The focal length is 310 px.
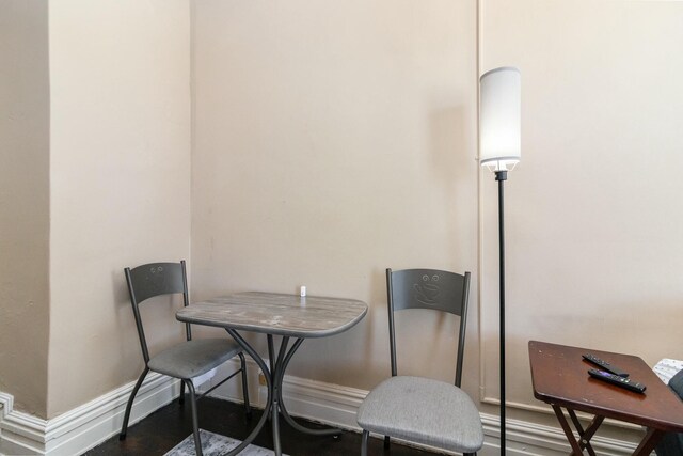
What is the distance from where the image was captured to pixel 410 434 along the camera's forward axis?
107 centimetres

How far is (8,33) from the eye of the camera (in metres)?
1.59

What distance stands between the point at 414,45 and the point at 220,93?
4.44 feet

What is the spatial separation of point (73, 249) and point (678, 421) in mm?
2476

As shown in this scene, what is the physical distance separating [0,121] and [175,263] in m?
1.14

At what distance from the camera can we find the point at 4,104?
63.2 inches

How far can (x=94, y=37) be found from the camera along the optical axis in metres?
1.69

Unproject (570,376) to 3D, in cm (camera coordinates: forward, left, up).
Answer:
(107, -80, -52)

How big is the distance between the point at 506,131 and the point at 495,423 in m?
1.42

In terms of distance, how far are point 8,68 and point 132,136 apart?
59cm

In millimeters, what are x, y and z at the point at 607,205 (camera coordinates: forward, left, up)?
(1392, -1204, 101)

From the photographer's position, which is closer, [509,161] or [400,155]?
[509,161]

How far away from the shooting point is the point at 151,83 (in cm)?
201

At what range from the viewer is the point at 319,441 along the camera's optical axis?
67.9 inches

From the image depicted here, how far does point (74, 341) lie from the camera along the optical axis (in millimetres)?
1620

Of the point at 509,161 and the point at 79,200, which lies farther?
the point at 79,200

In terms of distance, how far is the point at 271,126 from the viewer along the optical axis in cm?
203

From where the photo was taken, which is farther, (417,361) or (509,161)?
(417,361)

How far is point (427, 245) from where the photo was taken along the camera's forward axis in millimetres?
1691

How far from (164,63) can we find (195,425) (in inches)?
87.1

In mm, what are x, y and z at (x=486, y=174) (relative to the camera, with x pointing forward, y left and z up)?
(1571, -738, 272)
